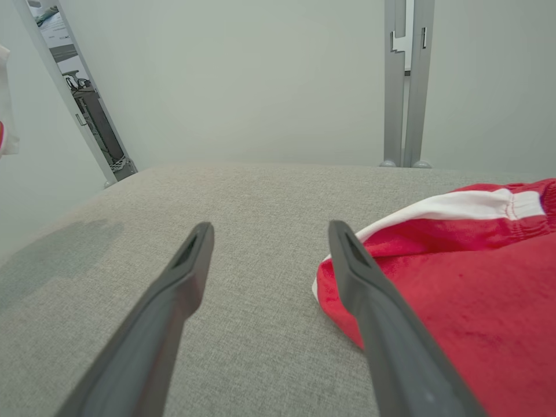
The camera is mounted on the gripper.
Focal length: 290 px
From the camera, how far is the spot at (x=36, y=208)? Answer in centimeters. 72.8 centimeters
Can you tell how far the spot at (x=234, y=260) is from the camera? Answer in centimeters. 26.2 centimeters
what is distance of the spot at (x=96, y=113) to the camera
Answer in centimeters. 103.6 centimeters
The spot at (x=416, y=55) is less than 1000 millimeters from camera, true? Yes
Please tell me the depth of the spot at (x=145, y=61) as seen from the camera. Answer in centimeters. 82.1 centimeters
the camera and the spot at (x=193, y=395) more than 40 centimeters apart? No
